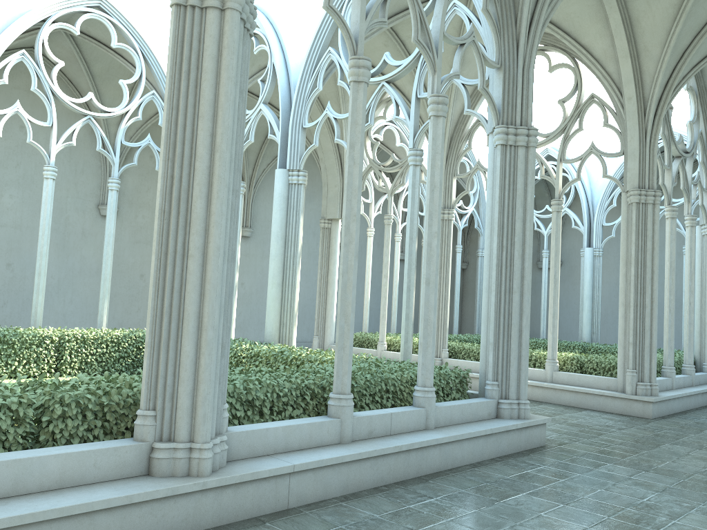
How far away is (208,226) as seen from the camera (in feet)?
14.9

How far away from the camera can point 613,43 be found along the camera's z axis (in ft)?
36.5

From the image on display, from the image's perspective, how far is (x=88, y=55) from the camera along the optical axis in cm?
1518

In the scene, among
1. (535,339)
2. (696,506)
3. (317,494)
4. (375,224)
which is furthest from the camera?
(375,224)

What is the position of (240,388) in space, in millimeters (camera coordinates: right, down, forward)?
(-1005, 1103, 5451)

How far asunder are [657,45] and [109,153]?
10.8 meters

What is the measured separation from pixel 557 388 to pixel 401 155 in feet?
36.0

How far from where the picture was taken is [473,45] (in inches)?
298

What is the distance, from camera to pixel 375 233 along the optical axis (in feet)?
81.4

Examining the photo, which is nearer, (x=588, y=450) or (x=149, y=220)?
(x=588, y=450)

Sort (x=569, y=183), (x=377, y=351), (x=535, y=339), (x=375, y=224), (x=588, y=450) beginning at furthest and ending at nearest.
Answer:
(x=375, y=224) > (x=535, y=339) > (x=377, y=351) > (x=569, y=183) > (x=588, y=450)

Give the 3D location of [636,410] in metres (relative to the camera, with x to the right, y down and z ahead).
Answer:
(4.98, 2.55, 10.75)

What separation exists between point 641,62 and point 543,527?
928cm

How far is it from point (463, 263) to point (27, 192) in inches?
751

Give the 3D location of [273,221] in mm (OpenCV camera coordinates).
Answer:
(-1458, -794, 11095)

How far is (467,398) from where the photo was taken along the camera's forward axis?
7872 millimetres

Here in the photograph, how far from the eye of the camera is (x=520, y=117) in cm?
795

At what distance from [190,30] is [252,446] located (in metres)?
3.29

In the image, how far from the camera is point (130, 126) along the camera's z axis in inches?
670

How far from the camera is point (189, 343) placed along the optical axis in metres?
4.45

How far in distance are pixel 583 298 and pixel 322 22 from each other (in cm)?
1387

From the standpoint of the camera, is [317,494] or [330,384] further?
[330,384]

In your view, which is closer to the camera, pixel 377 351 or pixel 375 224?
pixel 377 351
